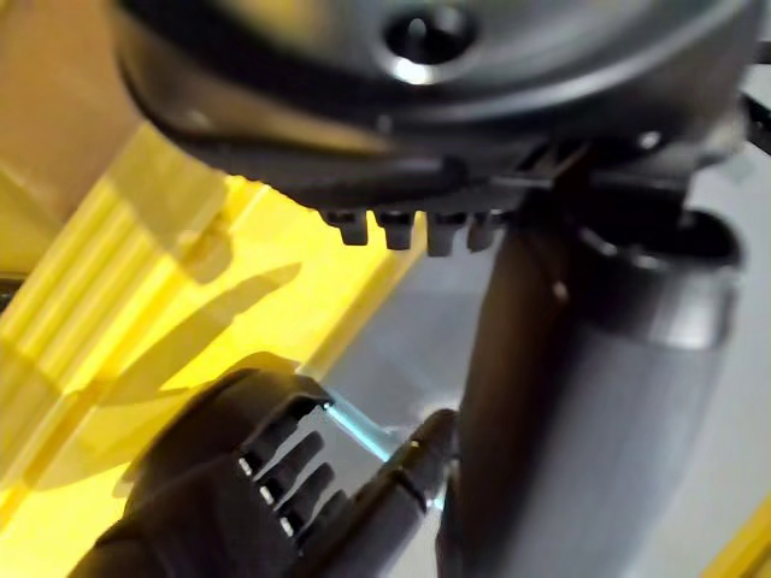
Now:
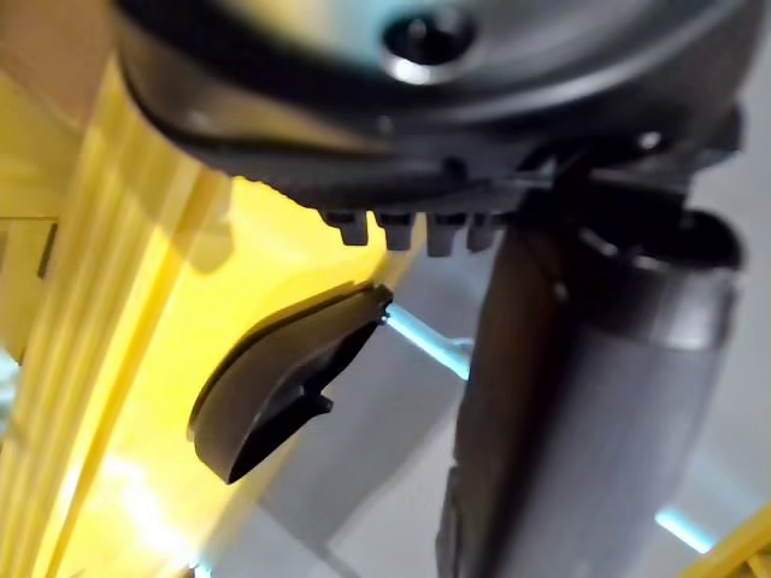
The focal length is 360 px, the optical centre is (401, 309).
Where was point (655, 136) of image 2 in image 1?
on the gripper
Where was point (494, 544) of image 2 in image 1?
on the gripper
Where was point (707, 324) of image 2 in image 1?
on the gripper
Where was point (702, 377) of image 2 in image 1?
on the gripper
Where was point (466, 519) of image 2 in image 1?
on the gripper
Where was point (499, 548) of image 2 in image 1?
on the gripper
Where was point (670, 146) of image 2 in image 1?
on the gripper
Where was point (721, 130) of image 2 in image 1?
on the gripper
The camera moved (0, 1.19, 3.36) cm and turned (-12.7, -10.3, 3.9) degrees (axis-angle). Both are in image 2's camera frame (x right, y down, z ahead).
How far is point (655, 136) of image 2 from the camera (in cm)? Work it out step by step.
Same point in image 1: it moves with the camera, so can't triangulate
Estimated depth ≈ 4.5 cm
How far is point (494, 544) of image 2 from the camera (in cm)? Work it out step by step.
Same point in image 1: it moves with the camera, so can't triangulate
Estimated depth ≈ 6.5 cm
